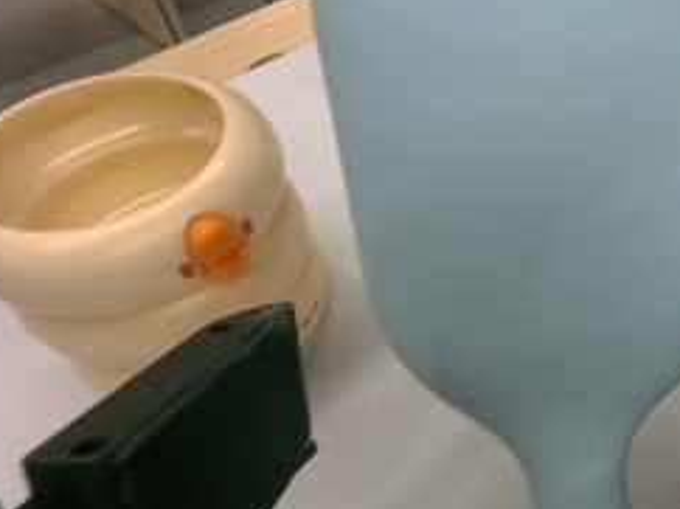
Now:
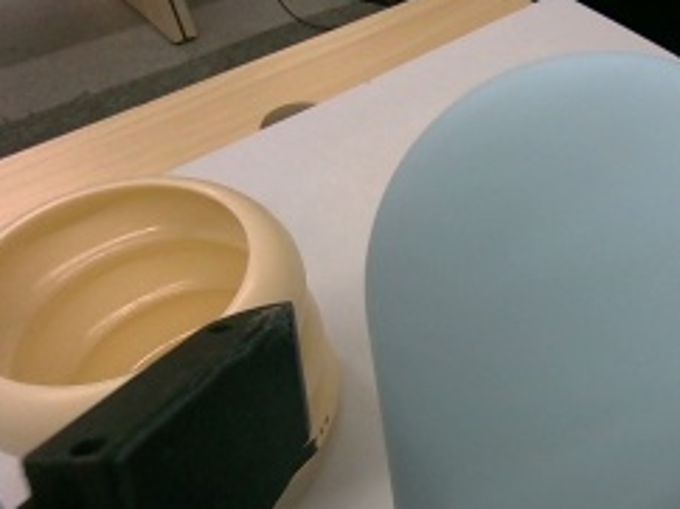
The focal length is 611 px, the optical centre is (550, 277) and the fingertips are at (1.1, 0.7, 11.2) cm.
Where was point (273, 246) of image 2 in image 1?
[250, 128]
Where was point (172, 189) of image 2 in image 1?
[159, 82]
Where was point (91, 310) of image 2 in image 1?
[90, 209]
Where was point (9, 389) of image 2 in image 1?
[16, 240]
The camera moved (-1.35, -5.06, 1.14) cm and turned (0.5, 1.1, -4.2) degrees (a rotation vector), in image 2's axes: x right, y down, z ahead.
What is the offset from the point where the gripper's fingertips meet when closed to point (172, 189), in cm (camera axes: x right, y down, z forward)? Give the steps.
Match in image 1: (159, 82)
Lens distortion: small
With the camera's turn undone = (159, 82) rotated by (-0.5, -1.1, 4.2) degrees = (159, 57)
Shift in y = 57 - 189 = -132 px
Pixels from centre = 57 - 277 = -220 px
Depth = (focal length · move down - pixels from centre · move ahead) / shift = (611 · (-5.06) - (-220) · 1.14) / (-132) = (-3091.66 - (-250.8)) / (-132) = -2840.86 / (-132) = 21.5 cm
Right of the camera ≈ -13.5 cm
Down from the camera ≈ -3.1 cm
Offset = (right, down, depth) - fingertips = (-13.5, -3.1, 21.5) - (1.1, 0.7, 11.2) = (-14.6, -3.8, 10.3) cm
If I closed now, would that point be between the fingertips? no
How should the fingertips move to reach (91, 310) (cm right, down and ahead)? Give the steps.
Match in image 1: (90, 209)
Lens distortion: small
With the camera's turn undone = (90, 209) rotated by (-0.5, -1.1, 4.2) degrees = (78, 179)
Shift in y = 179 - 310 = -131 px
Pixels from centre = 179 - 277 = -98 px
Depth = (focal length · move down - pixels from centre · move ahead) / shift = (611 · (-5.06) - (-98) · 1.14) / (-131) = (-3091.66 - (-111.72)) / (-131) = -2979.94 / (-131) = 22.7 cm
Right of the camera ≈ -17.3 cm
Down from the camera ≈ 1.3 cm
Offset = (right, down, depth) - fingertips = (-17.3, 1.3, 22.7) - (1.1, 0.7, 11.2) = (-18.4, 0.6, 11.5) cm
If I closed now, would that point be between the fingertips? no
